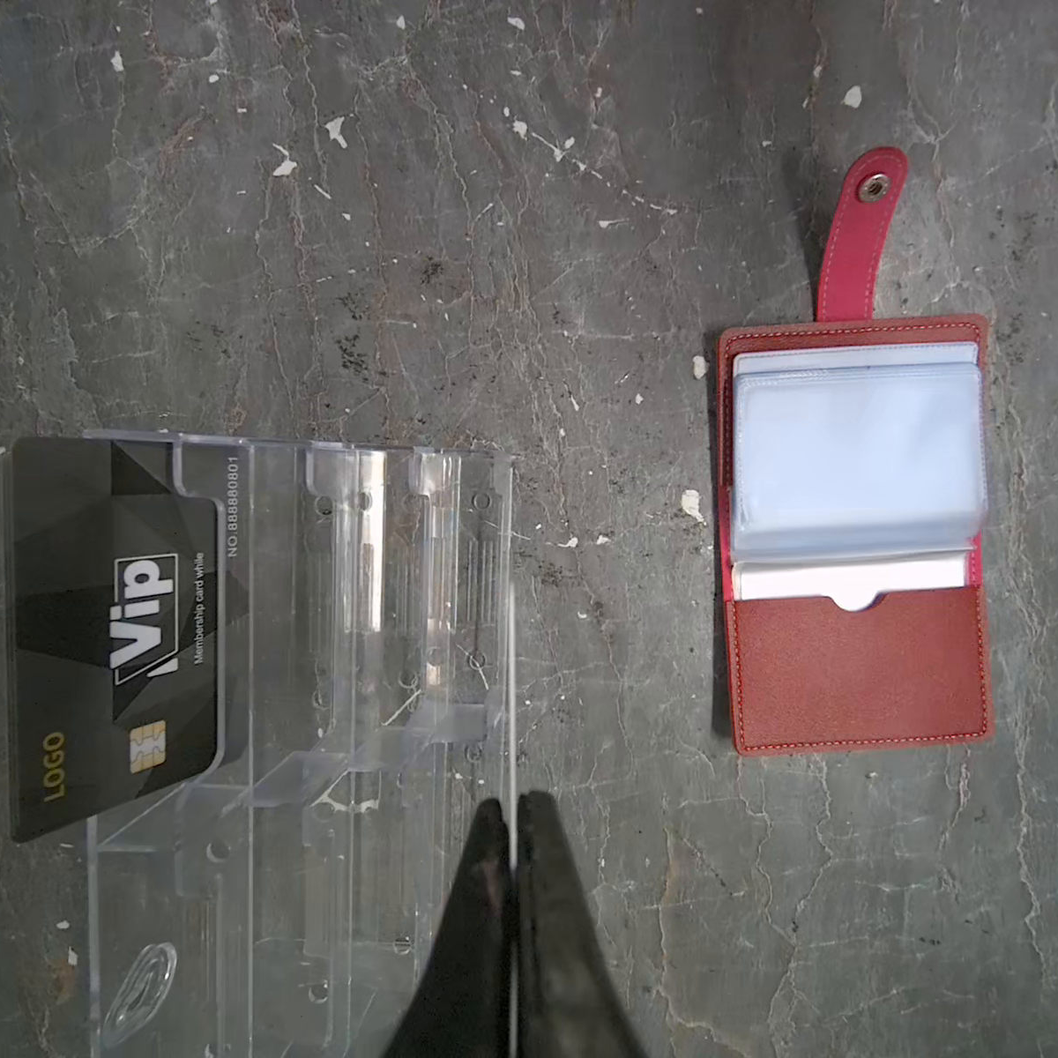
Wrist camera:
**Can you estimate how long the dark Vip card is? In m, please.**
0.086

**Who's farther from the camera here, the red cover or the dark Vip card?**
red cover

